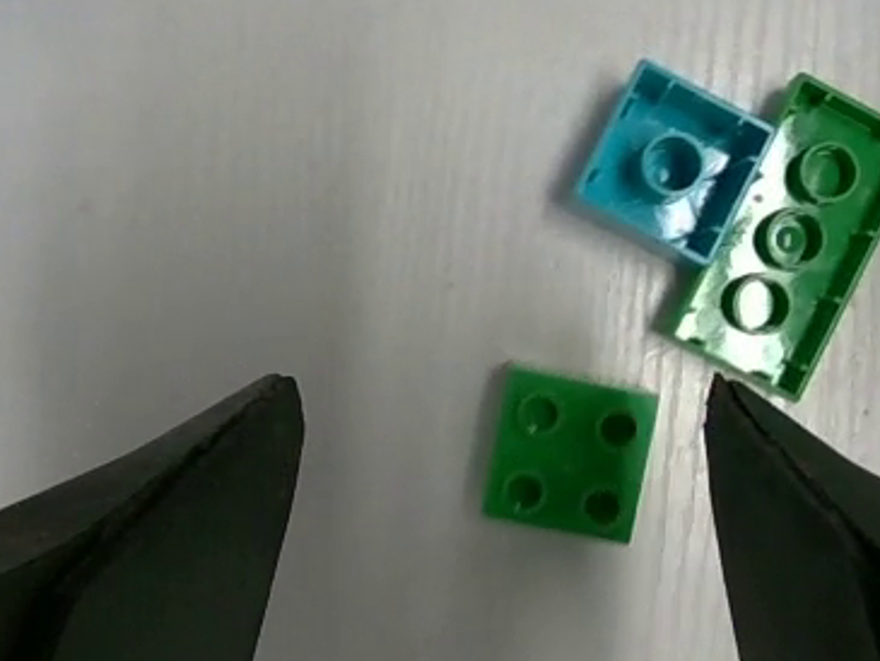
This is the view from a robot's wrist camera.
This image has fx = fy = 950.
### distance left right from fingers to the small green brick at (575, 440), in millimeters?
right: 13 mm

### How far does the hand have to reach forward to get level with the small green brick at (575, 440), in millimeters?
18 mm

